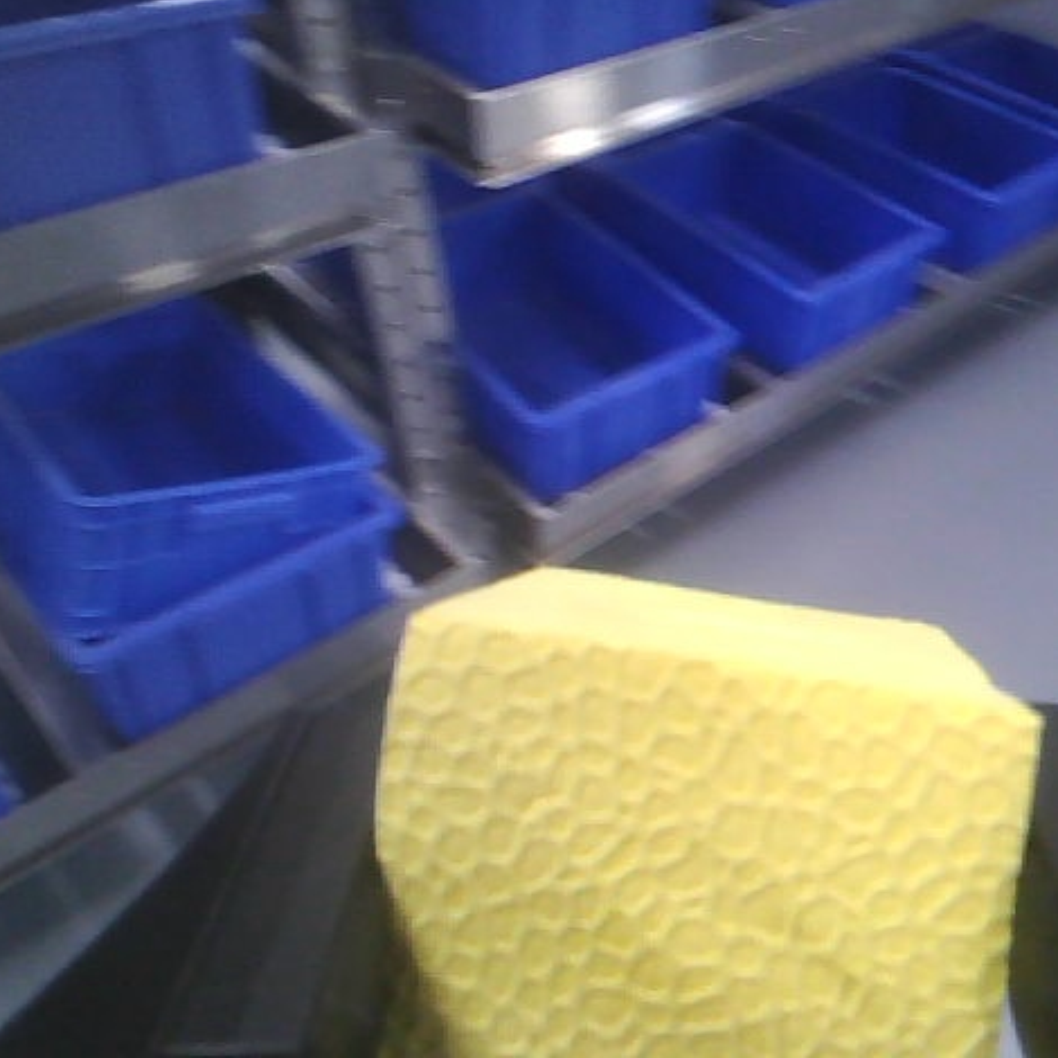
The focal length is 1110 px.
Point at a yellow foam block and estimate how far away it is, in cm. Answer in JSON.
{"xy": [689, 822], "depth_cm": 9.2}
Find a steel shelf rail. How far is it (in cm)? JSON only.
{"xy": [516, 133], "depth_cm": 107.7}
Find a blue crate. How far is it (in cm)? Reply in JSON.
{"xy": [115, 91], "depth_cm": 94.6}
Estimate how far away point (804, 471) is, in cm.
190.9
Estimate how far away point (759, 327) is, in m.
1.911
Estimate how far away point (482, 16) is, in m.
1.088
